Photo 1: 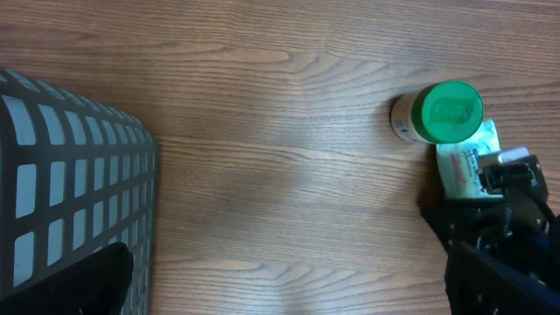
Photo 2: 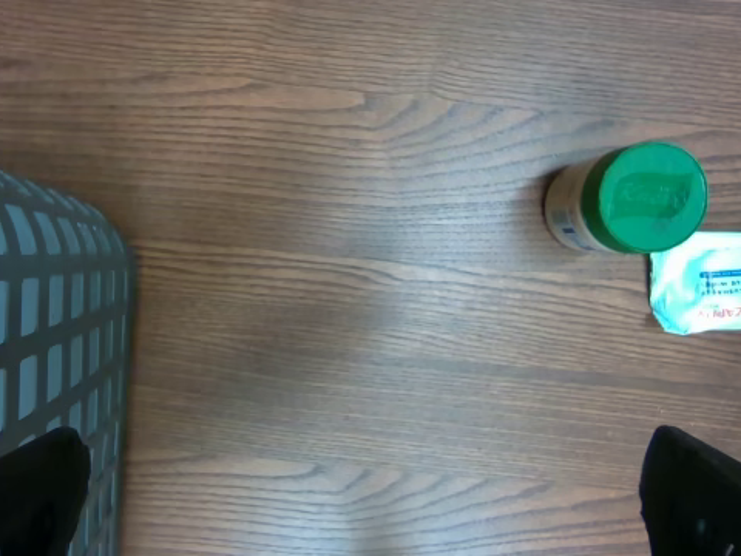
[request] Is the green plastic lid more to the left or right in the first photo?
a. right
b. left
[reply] a. right
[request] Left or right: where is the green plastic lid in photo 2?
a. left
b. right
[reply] b. right
